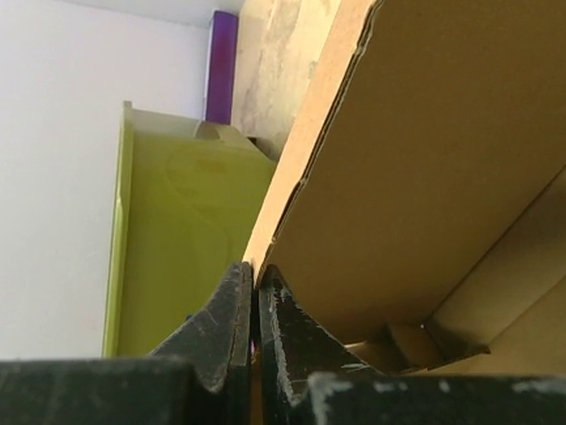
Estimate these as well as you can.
Operator: Now find how far the spot at (497, 13) is from the box near (460, 126).
Robot: ~0.032 m
Operator: Now find how far the spot at (267, 71) is from the spot at (311, 216).
Robot: ~0.535 m
Operator: Now find how far the spot at (222, 187) is from the spot at (284, 258).
Robot: ~0.345 m
Operator: Now find how far the spot at (96, 158) is from the spot at (148, 328).
Robot: ~0.388 m
Operator: What distance is the spot at (311, 216) from the camera at?
Robot: ~0.135 m
Operator: Check if the box near (460, 126) is closer to camera than the spot at (267, 71). Return a boolean.
Robot: true
Operator: What is the depth value of the spot at (497, 13)?
Robot: ~0.108 m
